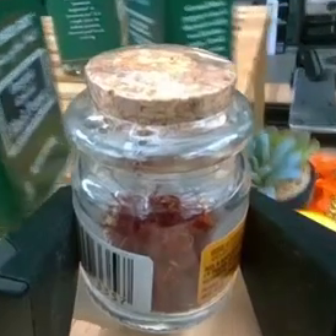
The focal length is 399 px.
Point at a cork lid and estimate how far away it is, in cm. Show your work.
Pixel: (161, 84)
Edge pixels: (87, 84), (234, 84)
Size in pixels = 234 − 87 = 147 px
Real size ≈ 2.9 cm
Depth = focal length × real size / size in pixels = 399 × 2.9 / 147 = 7.9 cm
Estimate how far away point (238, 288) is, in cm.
30.2
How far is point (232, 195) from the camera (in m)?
0.081
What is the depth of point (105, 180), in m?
0.081
